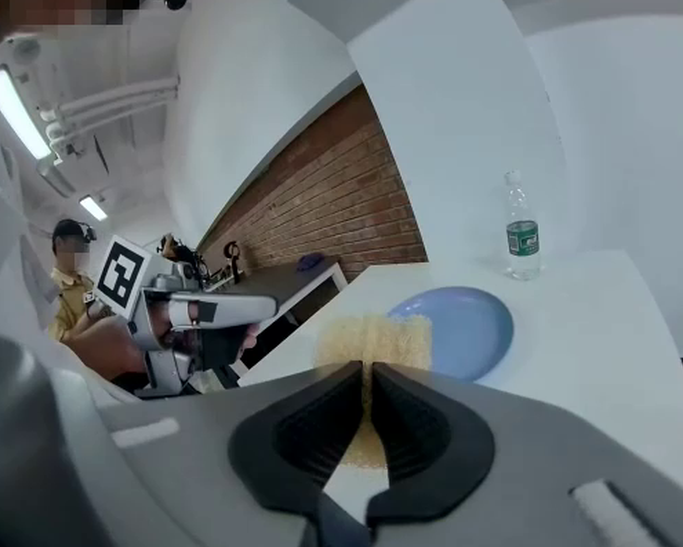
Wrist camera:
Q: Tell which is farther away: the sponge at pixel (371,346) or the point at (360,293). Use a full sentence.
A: Seen from the camera, of the sponge at pixel (371,346) and the point at (360,293) the further one is the point at (360,293).
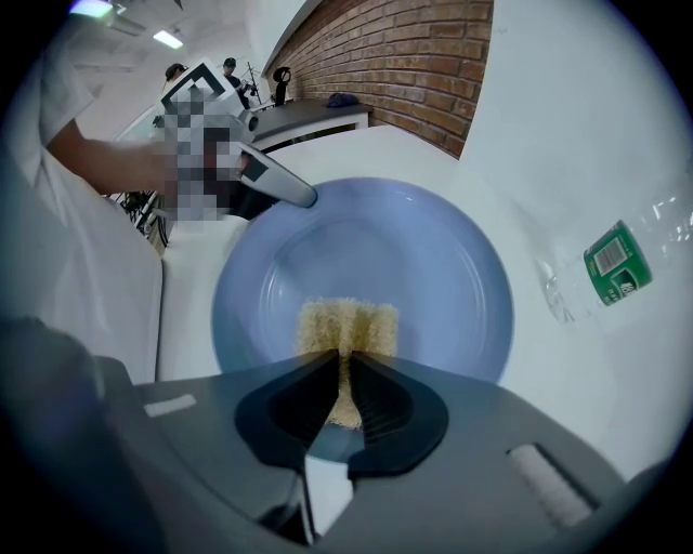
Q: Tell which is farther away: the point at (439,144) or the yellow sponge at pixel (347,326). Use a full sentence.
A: Seen from the camera, of the point at (439,144) and the yellow sponge at pixel (347,326) the further one is the point at (439,144).
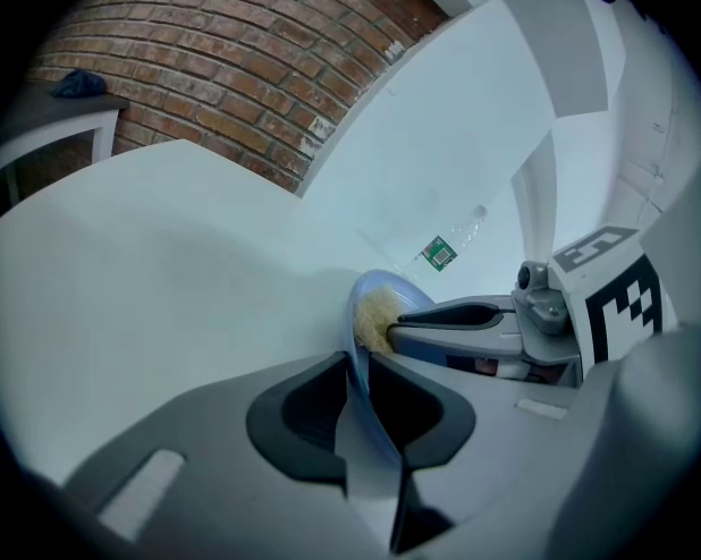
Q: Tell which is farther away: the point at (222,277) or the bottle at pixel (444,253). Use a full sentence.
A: Seen from the camera, of the point at (222,277) and the bottle at pixel (444,253) the further one is the bottle at pixel (444,253).
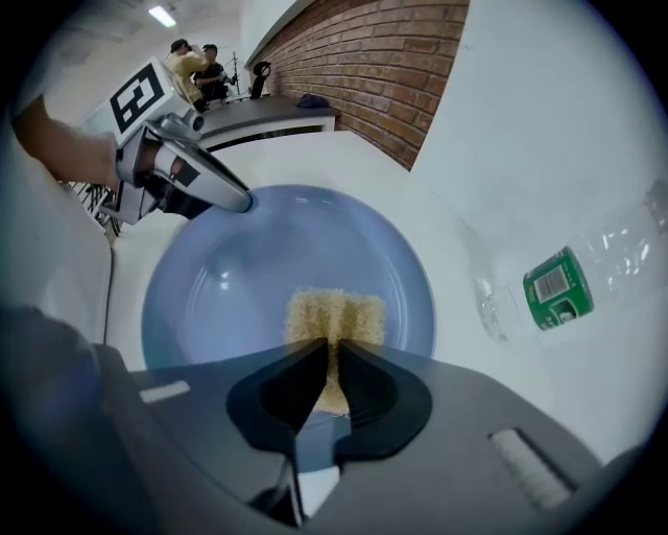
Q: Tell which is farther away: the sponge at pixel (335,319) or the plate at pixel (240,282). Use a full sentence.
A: Seen from the camera, of the sponge at pixel (335,319) and the plate at pixel (240,282) the further one is the plate.
